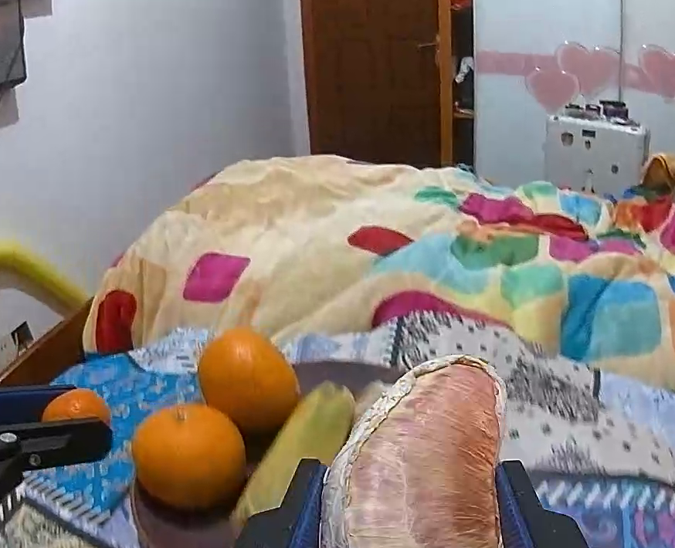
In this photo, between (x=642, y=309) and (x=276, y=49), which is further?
(x=276, y=49)

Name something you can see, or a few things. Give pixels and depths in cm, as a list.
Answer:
- pomelo wedge [429, 542]: 8.9 cm

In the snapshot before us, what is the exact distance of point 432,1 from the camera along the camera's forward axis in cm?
222.8

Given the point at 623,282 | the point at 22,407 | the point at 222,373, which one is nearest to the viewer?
the point at 22,407

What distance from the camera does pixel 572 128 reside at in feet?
4.770

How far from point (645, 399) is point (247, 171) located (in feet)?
2.451

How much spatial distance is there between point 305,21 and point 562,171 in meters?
1.792

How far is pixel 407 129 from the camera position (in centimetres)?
256.1

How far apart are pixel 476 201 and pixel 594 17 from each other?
1.325 meters

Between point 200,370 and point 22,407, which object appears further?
point 200,370

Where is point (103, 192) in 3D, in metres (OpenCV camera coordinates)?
(-0.816, -0.310, 1.518)

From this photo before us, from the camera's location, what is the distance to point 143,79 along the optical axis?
162.2 cm

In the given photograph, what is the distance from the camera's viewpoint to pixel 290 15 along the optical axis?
8.338 feet

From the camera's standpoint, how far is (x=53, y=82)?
4.053ft

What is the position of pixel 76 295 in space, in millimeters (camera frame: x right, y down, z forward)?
(-842, 32, 1375)

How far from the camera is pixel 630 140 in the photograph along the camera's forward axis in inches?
52.96

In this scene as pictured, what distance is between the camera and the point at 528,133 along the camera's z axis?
1824 millimetres

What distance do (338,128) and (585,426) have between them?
2651 mm
